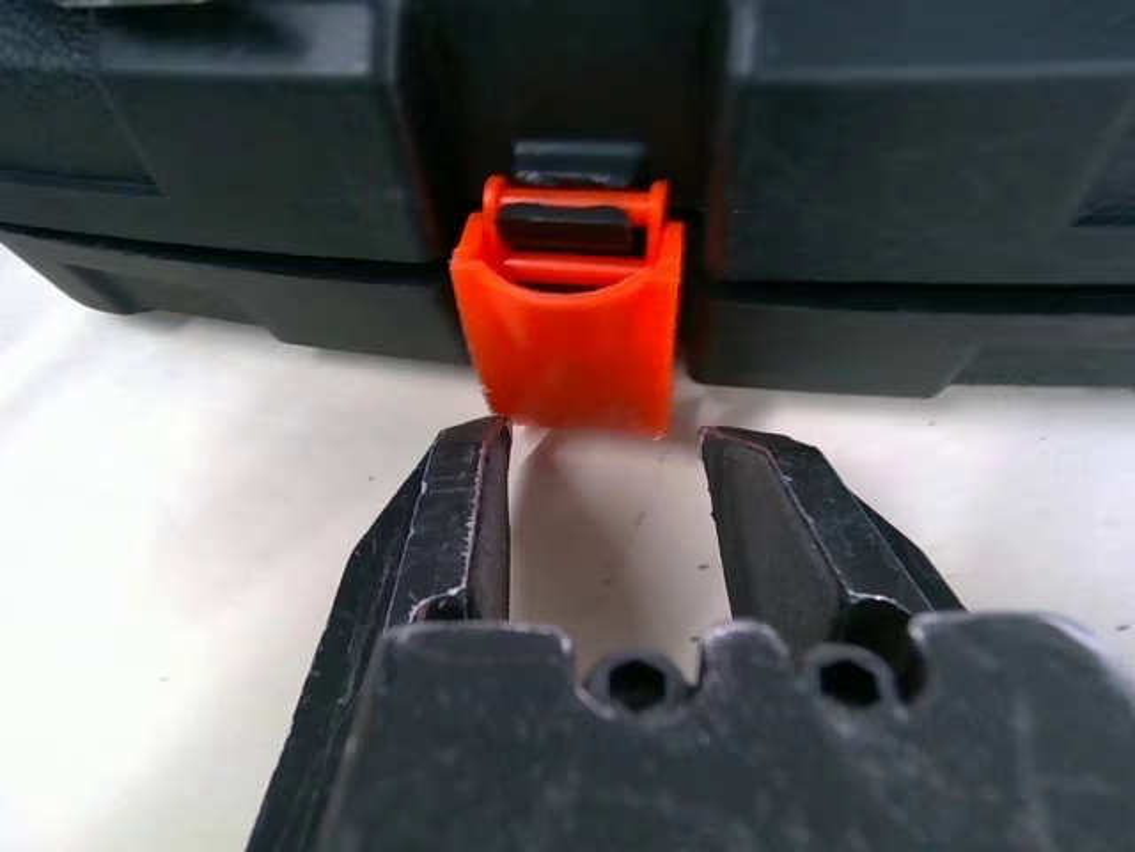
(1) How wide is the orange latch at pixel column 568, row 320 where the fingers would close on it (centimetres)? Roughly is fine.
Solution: 3
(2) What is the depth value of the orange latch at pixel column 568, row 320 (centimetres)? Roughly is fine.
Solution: 8
